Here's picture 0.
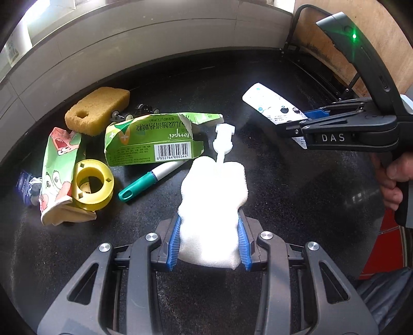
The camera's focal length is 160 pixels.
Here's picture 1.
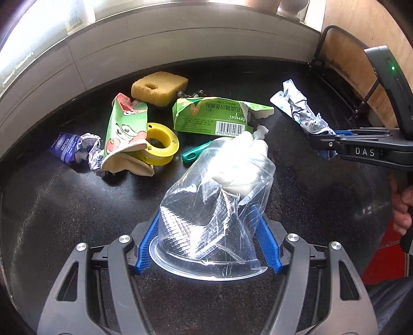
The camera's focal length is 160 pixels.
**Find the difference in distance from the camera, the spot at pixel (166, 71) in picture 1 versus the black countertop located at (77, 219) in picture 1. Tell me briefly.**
Just about 117 millimetres.

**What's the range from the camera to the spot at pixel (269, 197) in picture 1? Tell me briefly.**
About 190 millimetres from the camera.

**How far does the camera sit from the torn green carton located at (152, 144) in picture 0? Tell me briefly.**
Its depth is about 164 millimetres.

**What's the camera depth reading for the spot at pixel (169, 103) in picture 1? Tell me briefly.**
I'd estimate 220 millimetres.

